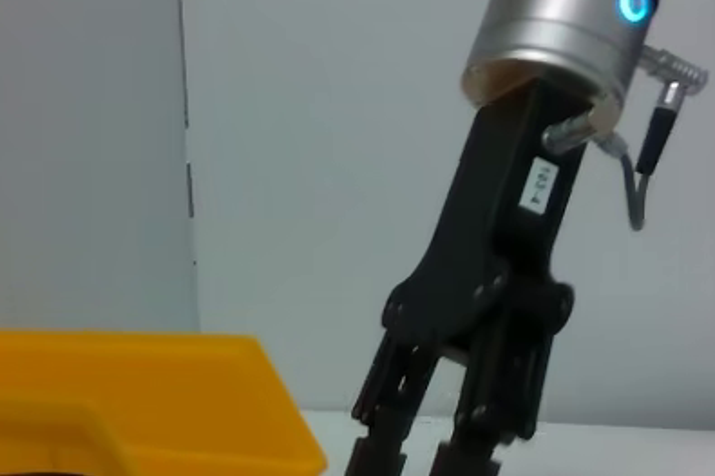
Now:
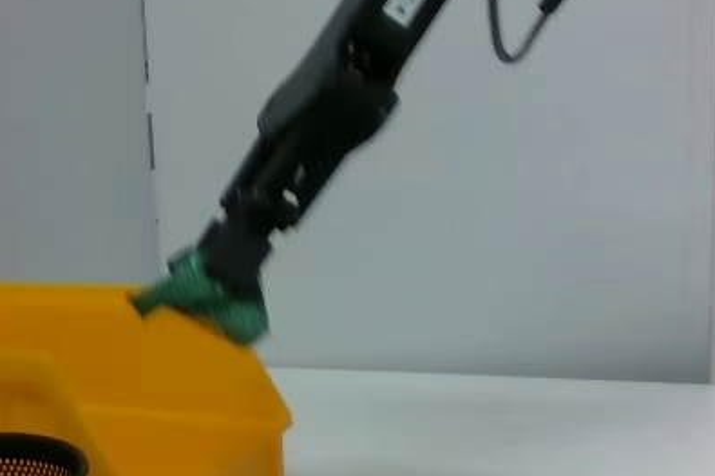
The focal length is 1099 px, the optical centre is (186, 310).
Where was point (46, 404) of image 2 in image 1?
[91, 446]
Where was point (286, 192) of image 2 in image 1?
moved
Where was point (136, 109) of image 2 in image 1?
[176, 160]
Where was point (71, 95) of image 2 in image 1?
[114, 147]
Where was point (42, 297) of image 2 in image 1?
[86, 343]
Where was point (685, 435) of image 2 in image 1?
out of view
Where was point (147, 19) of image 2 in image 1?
[187, 73]
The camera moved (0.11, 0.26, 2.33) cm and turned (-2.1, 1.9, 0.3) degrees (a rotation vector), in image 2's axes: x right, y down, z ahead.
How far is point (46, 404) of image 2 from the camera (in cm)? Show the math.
Match in image 1: (91, 446)
Lens distortion: small
Without the rotation = (91, 446) rotated by (2.1, -1.9, -0.3) degrees = (55, 406)
Disparity in x = 55 - 46 = 9 px, too small to triangulate
Depth by eye ~ 40.0 cm
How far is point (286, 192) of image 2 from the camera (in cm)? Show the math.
Match in image 1: it moved, so can't triangulate
Depth by eye ~ 42.2 cm
